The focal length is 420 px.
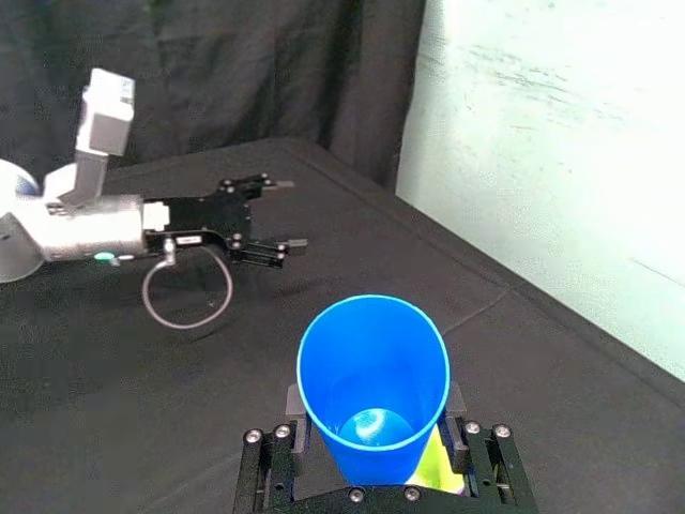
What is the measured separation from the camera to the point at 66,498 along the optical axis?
314mm

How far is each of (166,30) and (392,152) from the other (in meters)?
0.470

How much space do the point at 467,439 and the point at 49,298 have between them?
50.6 centimetres

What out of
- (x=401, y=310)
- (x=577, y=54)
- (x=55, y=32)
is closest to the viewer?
(x=401, y=310)

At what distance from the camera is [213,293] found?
49.8 centimetres

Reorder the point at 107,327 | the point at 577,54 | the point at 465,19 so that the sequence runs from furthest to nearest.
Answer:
the point at 465,19 → the point at 577,54 → the point at 107,327

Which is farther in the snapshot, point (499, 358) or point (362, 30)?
point (362, 30)

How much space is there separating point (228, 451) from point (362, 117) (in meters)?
0.757

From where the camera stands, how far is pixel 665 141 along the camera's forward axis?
1.947ft

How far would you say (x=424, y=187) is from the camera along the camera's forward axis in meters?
1.046

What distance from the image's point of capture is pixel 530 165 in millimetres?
784

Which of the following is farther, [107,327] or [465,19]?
[465,19]

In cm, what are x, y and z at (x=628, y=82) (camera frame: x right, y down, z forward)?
(41.1, -26.3, 60.8)

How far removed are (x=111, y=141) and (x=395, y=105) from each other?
26.47 inches

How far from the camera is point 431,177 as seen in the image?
101.1 cm

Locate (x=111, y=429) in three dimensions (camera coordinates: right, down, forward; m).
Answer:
(-0.201, 0.143, 0.358)

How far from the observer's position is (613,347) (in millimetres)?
462

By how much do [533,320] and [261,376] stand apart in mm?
314

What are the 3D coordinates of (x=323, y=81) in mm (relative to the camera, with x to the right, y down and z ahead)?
(-46, -369, 853)

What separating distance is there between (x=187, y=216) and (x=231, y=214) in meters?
0.040

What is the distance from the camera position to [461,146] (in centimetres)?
90.5

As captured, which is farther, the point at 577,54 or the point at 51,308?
the point at 577,54

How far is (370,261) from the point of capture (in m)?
0.564
